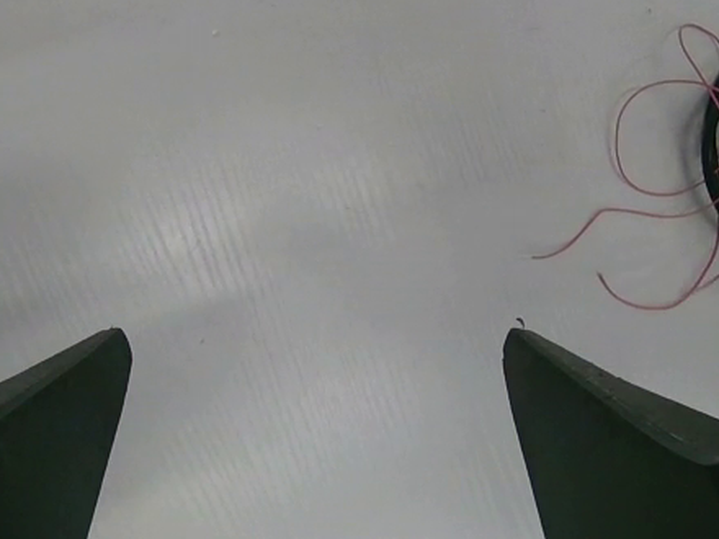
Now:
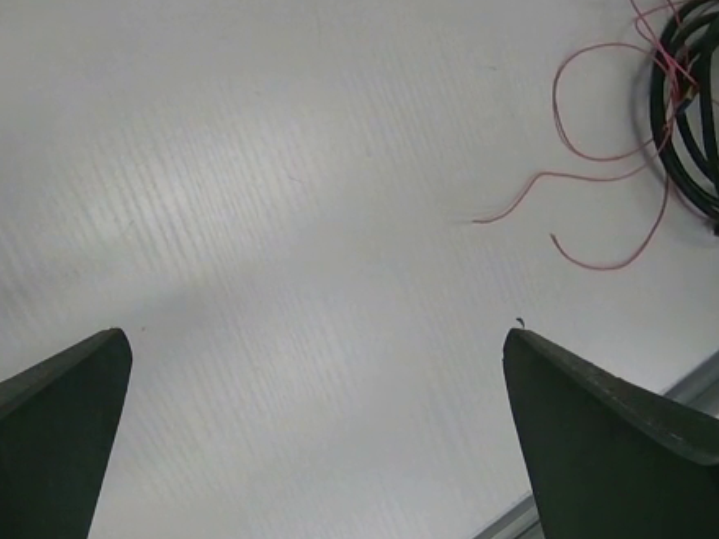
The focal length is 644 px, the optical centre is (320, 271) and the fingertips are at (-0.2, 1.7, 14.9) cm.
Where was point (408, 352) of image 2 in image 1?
[454, 379]
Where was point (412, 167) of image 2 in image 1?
[464, 202]
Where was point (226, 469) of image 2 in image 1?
[272, 479]
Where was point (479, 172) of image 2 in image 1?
[529, 209]
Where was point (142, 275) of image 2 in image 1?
[205, 290]
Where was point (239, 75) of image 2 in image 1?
[302, 112]
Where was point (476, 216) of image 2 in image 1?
[531, 252]
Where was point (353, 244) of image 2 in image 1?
[404, 272]
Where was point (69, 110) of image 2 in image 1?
[148, 138]
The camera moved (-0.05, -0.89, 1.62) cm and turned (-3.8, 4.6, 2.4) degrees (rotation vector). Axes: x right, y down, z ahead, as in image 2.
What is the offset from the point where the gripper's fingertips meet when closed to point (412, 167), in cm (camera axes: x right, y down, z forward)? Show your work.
In image 1: (464, 202)
Lens distortion: small
Corrected for the turn = (464, 202) rotated by (3.8, -4.6, -2.4) degrees = (408, 155)
Disparity in y = 155 - 167 = -12 px
Pixels from centre = 155 - 271 = -116 px
Depth = (focal length * move down - pixels from centre * move ahead) / disparity = (644 * (-0.89) - (-116) * 1.62) / (-12) = (-573.16 - (-187.92)) / (-12) = -385.24 / (-12) = 32.1 cm
Right of the camera = (x - centre x) * depth / focal length = (412 - 320) * 32.1 / 644 = 4.6 cm
Down from the camera = (y - centre y) * depth / focal length = (167 - 271) * 32.1 / 644 = -5.2 cm
From the fingertips = (right, down, depth) - fingertips = (4.6, -5.2, 32.1) - (-0.2, 1.7, 14.9) = (4.8, -6.9, 17.2) cm
Is that point where the fingertips would close? no
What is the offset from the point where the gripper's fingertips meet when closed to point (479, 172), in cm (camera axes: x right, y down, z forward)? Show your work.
In image 1: (529, 209)
Lens distortion: small, but the shift is too small to rely on once the turn is undone
Estimated depth ≈ 32.9 cm
Right of the camera = (x - centre x) * depth / focal length = (479 - 320) * 32.9 / 644 = 8.1 cm
Down from the camera = (y - centre y) * depth / focal length = (172 - 271) * 32.9 / 644 = -5.1 cm
From the fingertips = (right, down, depth) - fingertips = (8.1, -5.1, 32.9) - (-0.2, 1.7, 14.9) = (8.3, -6.8, 18.0) cm
Is that point where the fingertips would close? no
